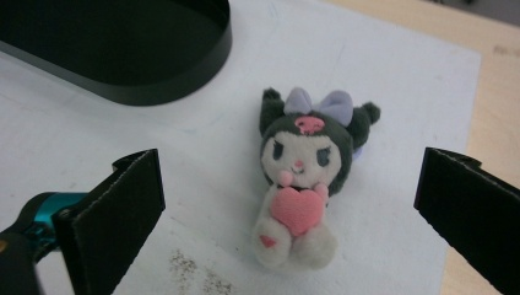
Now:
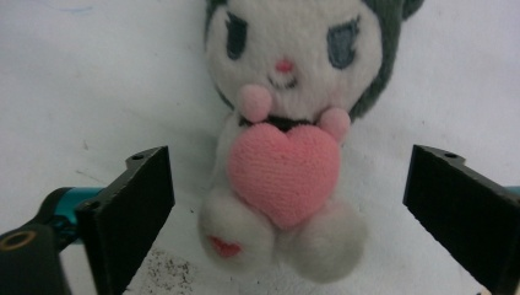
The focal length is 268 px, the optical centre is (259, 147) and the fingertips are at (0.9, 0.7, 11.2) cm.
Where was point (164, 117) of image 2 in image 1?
[227, 190]
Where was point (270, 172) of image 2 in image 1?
[291, 206]
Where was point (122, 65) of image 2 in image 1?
[207, 160]
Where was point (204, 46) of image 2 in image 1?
[260, 153]
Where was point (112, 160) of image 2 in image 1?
[193, 213]
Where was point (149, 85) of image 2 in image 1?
[220, 171]
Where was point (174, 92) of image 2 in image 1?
[233, 177]
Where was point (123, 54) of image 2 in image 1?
[208, 154]
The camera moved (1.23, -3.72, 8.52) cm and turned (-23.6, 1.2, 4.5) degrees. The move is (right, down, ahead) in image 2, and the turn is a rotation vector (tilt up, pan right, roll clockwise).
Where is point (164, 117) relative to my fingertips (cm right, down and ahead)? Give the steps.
Match in image 1: (227, 190)
Lens distortion: small
With the camera's turn undone = (227, 190) rotated by (23.6, -1.2, -4.5) degrees = (220, 81)
Disparity in x = 220 - 164 = 56 px
Pixels from centre = 220 - 259 = -39 px
Depth = (focal length * move right - pixels from centre * move ahead) / disparity = (268 * 1.23 - (-39) * 8.52) / 56 = (329.64 - (-332.28)) / 56 = 661.92 / 56 = 11.8 cm
Right of the camera = (x - centre x) * depth / focal length = (164 - 259) * 11.8 / 268 = -4.2 cm
Down from the camera = (y - centre y) * depth / focal length = (117 - 147) * 11.8 / 268 = -1.3 cm
Offset = (right, down, depth) - fingertips = (-4.2, -1.3, 11.8) - (0.9, 0.7, 11.2) = (-5.1, -2.0, 0.6) cm
Would closing now pinch that exact spot? no
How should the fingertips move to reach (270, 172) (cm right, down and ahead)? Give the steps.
Match in image 1: (291, 206)
Lens distortion: small
With the camera's turn undone = (291, 206) rotated by (23.6, -1.2, -4.5) degrees = (285, 92)
Disparity in y = 92 - 172 = -80 px
Pixels from centre = 92 - 147 = -55 px
Depth = (focal length * move down - pixels from centre * move ahead) / disparity = (268 * (-3.72) - (-55) * 8.52) / (-80) = (-996.96 - (-468.6)) / (-80) = -528.36 / (-80) = 6.6 cm
Right of the camera = (x - centre x) * depth / focal length = (270 - 259) * 6.6 / 268 = 0.3 cm
Down from the camera = (y - centre y) * depth / focal length = (172 - 147) * 6.6 / 268 = 0.6 cm
Offset = (right, down, depth) - fingertips = (0.3, 0.6, 6.6) - (0.9, 0.7, 11.2) = (-0.6, -0.1, -4.6) cm
Would closing now pinch that exact spot? maybe
